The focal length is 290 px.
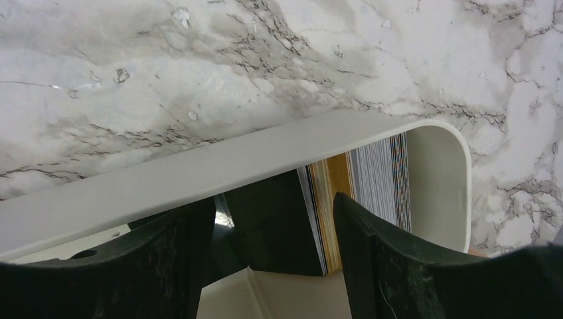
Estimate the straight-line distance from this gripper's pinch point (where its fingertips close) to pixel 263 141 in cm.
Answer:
3.0

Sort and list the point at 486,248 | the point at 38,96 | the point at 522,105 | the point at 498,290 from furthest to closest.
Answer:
the point at 486,248, the point at 522,105, the point at 38,96, the point at 498,290

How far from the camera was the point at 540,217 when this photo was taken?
0.309 metres

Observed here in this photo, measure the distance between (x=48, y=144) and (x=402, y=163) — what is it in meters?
0.197

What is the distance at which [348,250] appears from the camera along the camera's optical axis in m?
0.115

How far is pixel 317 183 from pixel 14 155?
158 mm

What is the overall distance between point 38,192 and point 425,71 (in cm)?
25.8

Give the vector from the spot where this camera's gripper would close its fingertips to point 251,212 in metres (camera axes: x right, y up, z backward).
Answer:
(-0.015, -0.013, -0.033)

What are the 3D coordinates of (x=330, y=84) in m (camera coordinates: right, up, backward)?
(0.032, 0.051, -0.192)

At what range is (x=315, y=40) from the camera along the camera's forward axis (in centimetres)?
18.1

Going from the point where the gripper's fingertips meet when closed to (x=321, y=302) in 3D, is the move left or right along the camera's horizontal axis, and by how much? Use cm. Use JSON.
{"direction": "right", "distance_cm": 2.8}

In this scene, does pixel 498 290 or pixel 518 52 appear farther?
pixel 518 52

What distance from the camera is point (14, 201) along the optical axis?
142 millimetres

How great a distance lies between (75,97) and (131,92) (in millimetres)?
27

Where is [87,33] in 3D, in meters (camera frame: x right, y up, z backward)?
(-0.098, 0.064, -0.142)

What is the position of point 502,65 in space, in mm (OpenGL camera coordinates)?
(183, 80, -237)

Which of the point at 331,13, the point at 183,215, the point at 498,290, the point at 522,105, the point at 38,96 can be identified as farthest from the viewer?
the point at 522,105

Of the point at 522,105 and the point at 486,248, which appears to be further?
the point at 486,248

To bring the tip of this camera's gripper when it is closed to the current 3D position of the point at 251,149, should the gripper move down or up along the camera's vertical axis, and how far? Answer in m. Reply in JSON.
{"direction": "up", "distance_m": 0.025}

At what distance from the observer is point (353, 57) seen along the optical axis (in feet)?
0.630

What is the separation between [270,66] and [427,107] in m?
0.130

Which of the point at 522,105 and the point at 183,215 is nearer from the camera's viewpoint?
the point at 183,215

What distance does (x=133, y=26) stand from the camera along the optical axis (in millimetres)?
148

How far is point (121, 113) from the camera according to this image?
0.511ft

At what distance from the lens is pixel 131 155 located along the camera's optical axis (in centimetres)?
16.3

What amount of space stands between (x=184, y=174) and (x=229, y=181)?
3.2 centimetres

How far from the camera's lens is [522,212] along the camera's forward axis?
29.7cm
